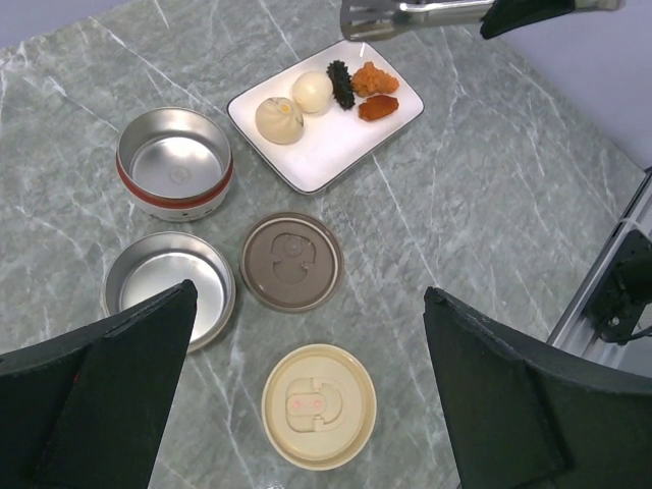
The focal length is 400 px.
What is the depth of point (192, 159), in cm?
45.7
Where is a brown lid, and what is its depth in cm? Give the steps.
Pixel: (292, 259)
Endpoints: (255, 225), (327, 298)
Apparent size = √((327 − 255)² + (298 − 225)²) = 103 px
Actual size ≈ 11.6 cm
Distance from the camera = focal length × actual size / apparent size = 400 × 11.6 / 103 = 45.0 cm
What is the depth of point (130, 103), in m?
0.472
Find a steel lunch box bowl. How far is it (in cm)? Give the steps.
Pixel: (173, 157)
Endpoints: (175, 108), (175, 220)
Apparent size = 220 − 108 = 112 px
Actual size ≈ 12.0 cm
Distance from the camera = focal length × actual size / apparent size = 400 × 12.0 / 112 = 42.9 cm
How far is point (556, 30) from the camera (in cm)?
69.7
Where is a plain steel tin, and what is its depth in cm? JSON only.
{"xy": [157, 262], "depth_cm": 40.3}
